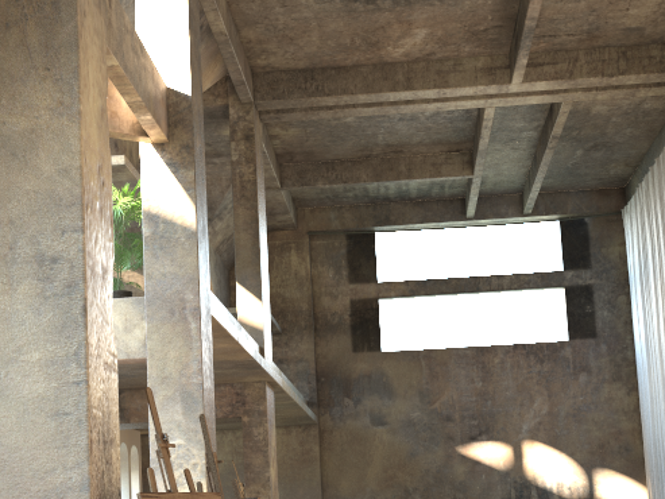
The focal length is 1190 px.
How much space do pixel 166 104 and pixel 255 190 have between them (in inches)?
293

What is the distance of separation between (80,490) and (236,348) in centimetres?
1062

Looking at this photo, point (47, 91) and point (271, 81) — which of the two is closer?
point (47, 91)

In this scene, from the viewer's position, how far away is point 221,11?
18033mm

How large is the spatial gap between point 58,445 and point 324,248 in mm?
24531

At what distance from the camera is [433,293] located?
29979mm

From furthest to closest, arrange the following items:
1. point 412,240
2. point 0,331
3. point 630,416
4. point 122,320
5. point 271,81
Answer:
point 412,240
point 630,416
point 271,81
point 122,320
point 0,331

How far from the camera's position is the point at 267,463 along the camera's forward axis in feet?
65.3

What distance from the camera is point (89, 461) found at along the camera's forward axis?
233 inches

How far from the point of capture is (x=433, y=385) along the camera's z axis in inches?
1159

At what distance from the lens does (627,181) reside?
29.4 metres

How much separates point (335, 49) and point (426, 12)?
6.39 feet

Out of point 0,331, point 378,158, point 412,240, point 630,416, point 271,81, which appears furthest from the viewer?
point 412,240

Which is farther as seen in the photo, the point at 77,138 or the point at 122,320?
the point at 122,320

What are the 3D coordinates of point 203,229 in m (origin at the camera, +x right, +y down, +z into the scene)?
(-1.48, -0.21, 13.68)

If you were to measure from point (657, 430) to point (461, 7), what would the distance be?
11737 mm

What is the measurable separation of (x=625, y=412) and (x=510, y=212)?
573cm

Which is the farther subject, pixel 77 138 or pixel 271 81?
pixel 271 81

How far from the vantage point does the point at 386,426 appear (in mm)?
29293

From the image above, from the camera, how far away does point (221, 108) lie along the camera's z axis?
70.8 feet

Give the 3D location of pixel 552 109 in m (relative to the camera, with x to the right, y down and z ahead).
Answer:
(4.31, -2.70, 23.65)

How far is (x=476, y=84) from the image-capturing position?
21.2 meters

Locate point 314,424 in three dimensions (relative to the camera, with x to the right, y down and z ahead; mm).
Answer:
(-434, 4312, 28990)
